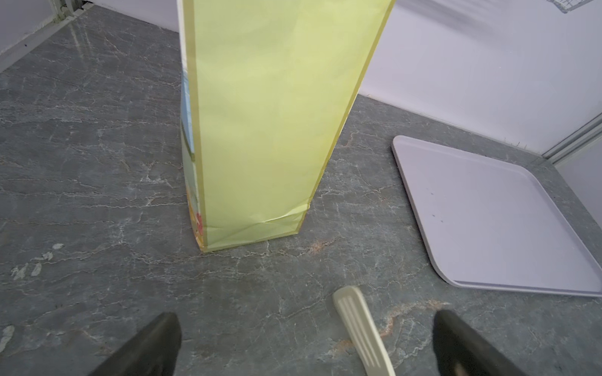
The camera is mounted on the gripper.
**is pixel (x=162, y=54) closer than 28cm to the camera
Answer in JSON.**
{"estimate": false}

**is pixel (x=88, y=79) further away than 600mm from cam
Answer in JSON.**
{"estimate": false}

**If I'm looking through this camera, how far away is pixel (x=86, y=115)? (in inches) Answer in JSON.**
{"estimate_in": 12.5}

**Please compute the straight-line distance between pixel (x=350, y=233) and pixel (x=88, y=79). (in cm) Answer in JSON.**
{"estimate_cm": 41.1}

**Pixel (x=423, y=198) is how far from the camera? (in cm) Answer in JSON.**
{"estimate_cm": 42.7}

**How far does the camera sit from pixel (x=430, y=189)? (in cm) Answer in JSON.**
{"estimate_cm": 44.5}

